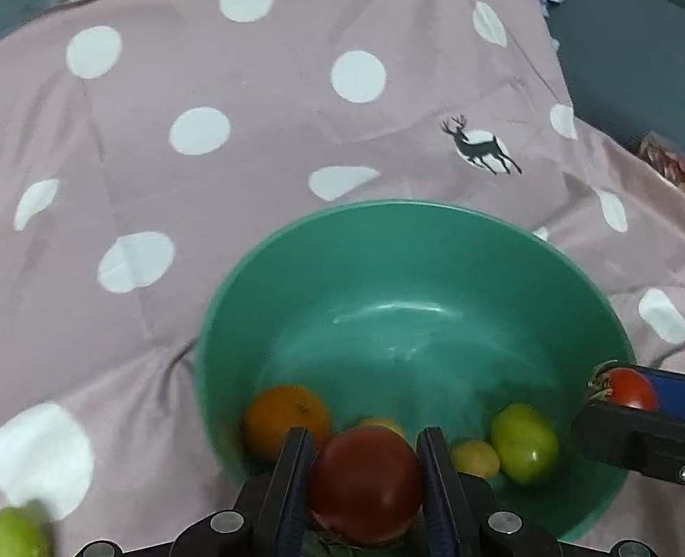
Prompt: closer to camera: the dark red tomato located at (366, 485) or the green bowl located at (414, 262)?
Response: The dark red tomato.

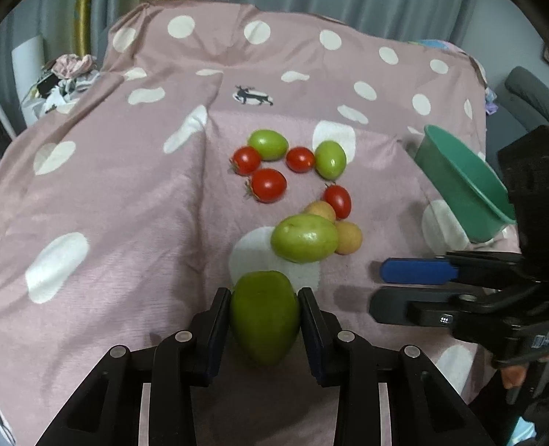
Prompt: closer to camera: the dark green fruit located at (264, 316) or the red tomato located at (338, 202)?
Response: The dark green fruit.

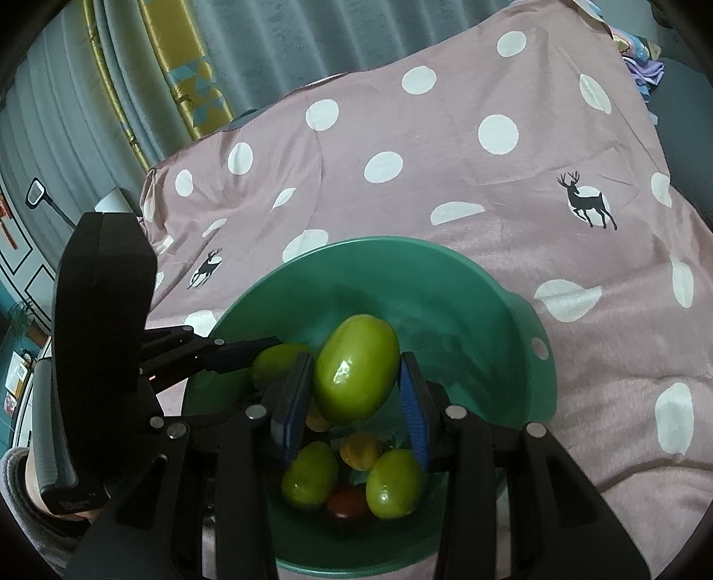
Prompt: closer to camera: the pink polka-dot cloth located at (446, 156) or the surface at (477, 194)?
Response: The surface at (477, 194).

